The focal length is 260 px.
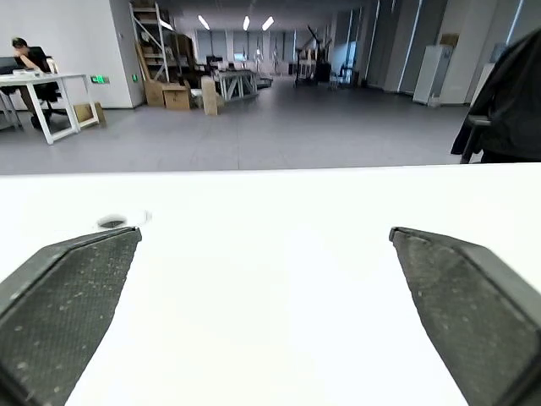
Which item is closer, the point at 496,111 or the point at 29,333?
the point at 29,333

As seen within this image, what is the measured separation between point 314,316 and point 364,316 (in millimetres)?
35

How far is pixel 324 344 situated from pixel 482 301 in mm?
115

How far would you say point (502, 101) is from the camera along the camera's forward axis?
93.8 centimetres

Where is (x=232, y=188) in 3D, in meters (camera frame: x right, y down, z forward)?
(-0.046, -0.042, 0.340)

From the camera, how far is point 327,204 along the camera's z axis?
308mm

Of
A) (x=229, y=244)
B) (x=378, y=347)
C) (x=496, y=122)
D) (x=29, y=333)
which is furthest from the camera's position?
(x=496, y=122)

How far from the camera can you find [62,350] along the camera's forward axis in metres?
0.063

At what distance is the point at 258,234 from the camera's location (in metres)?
0.255

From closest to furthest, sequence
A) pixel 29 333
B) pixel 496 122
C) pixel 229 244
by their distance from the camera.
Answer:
1. pixel 29 333
2. pixel 229 244
3. pixel 496 122

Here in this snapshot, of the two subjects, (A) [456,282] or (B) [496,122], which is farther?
(B) [496,122]

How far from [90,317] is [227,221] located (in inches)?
8.06

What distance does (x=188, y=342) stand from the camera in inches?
6.25

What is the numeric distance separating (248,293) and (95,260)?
0.427 ft

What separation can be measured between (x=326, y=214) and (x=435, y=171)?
0.746 feet

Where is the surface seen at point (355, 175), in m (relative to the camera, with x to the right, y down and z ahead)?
(0.130, -0.065, 0.377)

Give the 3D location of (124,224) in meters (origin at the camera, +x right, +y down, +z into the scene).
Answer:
(-0.148, 0.005, 0.269)

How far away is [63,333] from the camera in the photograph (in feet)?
0.208

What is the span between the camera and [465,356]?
0.064 meters

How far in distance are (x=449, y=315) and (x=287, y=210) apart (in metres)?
0.231

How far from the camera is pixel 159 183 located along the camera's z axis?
0.353 m

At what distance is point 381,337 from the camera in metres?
0.163

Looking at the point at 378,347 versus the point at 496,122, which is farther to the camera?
the point at 496,122
